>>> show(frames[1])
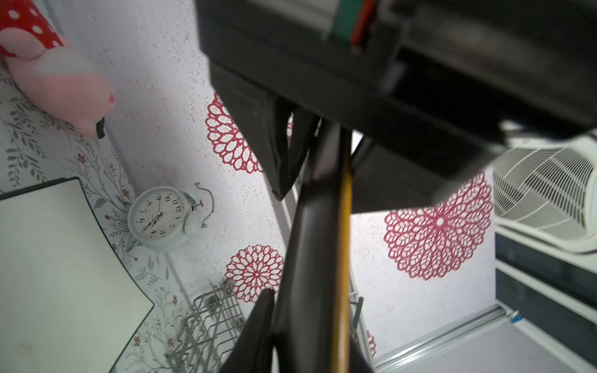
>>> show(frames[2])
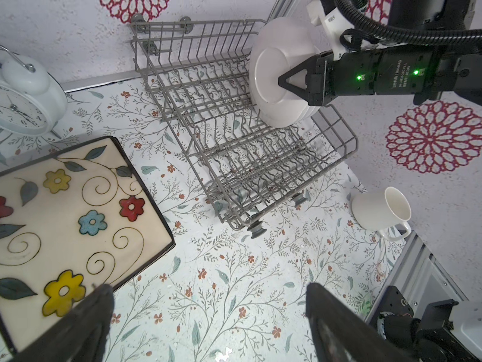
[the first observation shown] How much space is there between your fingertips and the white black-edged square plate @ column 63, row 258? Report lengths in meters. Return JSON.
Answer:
{"answer_m": 0.289}
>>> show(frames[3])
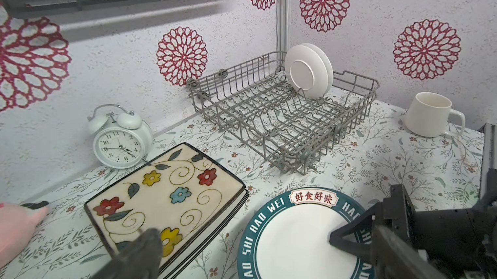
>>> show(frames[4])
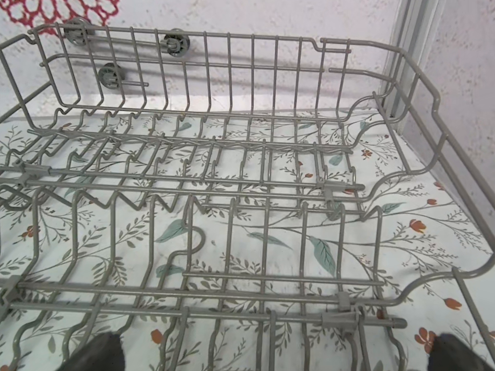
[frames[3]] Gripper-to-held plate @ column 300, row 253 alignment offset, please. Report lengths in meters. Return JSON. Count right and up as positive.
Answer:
{"right_m": 0.048, "up_m": -0.219}
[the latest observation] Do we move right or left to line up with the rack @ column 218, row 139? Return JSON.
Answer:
{"answer": "left"}
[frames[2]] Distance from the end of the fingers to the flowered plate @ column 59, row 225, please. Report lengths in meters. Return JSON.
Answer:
{"answer_m": 0.289}
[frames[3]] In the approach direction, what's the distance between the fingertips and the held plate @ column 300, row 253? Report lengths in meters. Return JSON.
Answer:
{"answer_m": 0.135}
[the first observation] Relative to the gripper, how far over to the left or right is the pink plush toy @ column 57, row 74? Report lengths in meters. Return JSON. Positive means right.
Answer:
{"right_m": -0.293}
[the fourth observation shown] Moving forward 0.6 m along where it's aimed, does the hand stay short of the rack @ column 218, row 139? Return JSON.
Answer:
{"answer": false}
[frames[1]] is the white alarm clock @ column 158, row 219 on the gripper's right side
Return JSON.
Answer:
{"answer": false}
